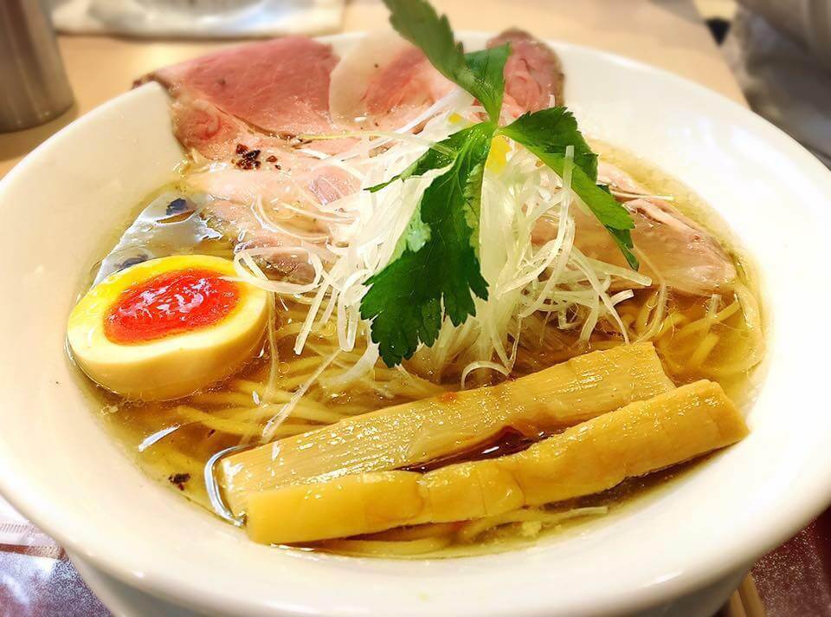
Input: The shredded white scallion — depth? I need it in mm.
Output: 250 mm
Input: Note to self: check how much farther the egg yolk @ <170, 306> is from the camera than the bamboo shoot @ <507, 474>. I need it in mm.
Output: 35 mm
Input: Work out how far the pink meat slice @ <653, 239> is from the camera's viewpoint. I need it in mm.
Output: 284 mm
